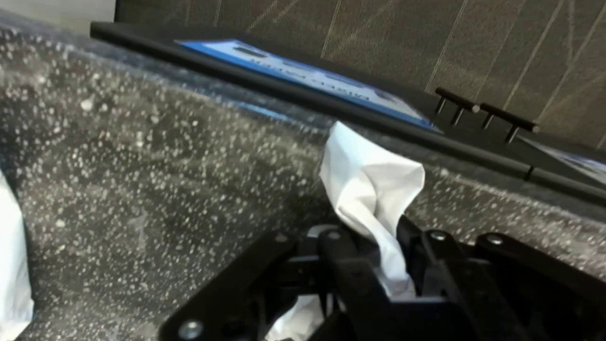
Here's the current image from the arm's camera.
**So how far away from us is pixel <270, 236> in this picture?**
0.124 m

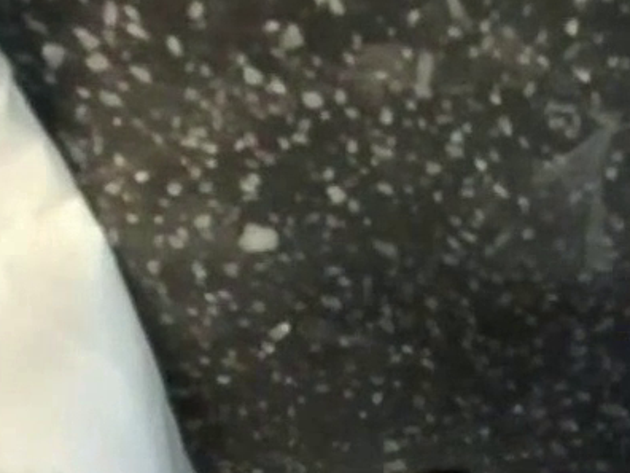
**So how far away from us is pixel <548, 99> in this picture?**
0.143 m

